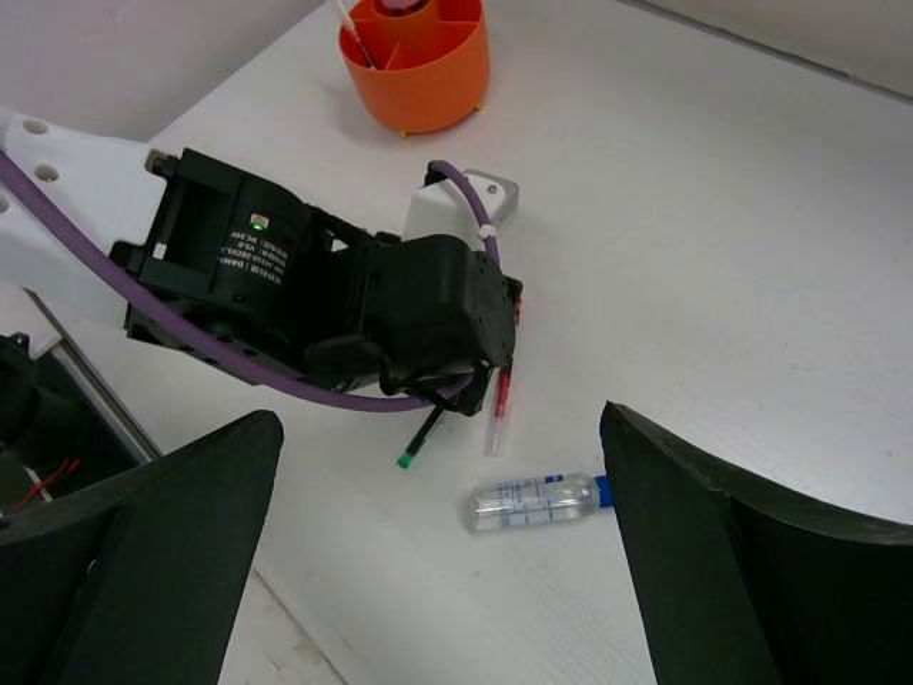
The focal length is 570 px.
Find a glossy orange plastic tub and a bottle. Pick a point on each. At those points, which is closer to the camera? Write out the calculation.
Glossy orange plastic tub: pixel (425, 84), depth ≈ 53.9 cm
Bottle: pixel (572, 495), depth ≈ 39.3 cm
Comparison: 39.3 < 53.9
Closer: bottle
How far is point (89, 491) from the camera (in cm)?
9.2
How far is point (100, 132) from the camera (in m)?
0.685
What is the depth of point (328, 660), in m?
0.397
